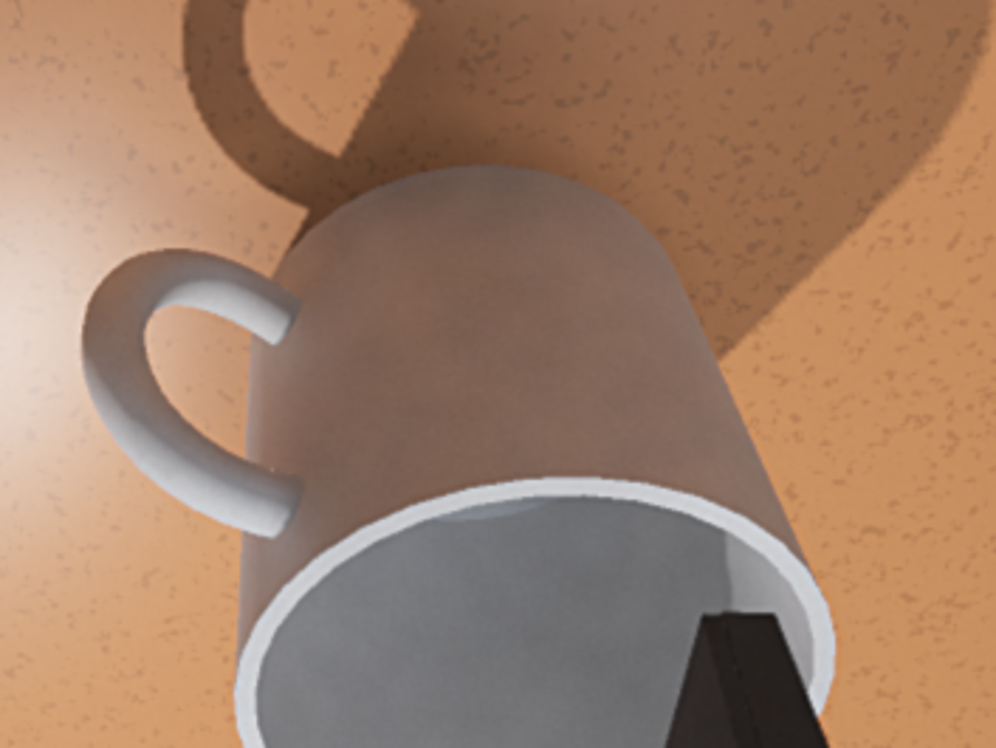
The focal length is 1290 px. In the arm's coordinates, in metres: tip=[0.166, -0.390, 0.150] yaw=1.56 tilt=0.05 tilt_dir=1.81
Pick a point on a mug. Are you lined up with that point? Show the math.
Mug: at (486, 616)
Going straight down, the gripper lands at: (309, 112)
Offset right in the picture ~ 0.037 m
Offset up in the picture ~ -0.098 m
Picture right, in the arm's axes = (cos(yaw), sin(yaw)) = (cos(1.56), sin(1.56)) = (0.011, 1.000)
Picture up, in the arm's axes = (-sin(yaw), cos(yaw)) = (-1.000, 0.011)
Move = offset right * picture right + offset up * picture up = 0.037 * (0.011, 1.000) + (-0.098) * (-1.000, 0.011) = (0.098, 0.036) m
Target = tip + move = (0.166, -0.390) + (0.098, 0.036) = (0.264, -0.354) m
Distance to move = sqrt(0.098**2 + 0.036**2) = 0.104 m
Lined up (within 0.02 m)? 0.104 >= 0.02, so no
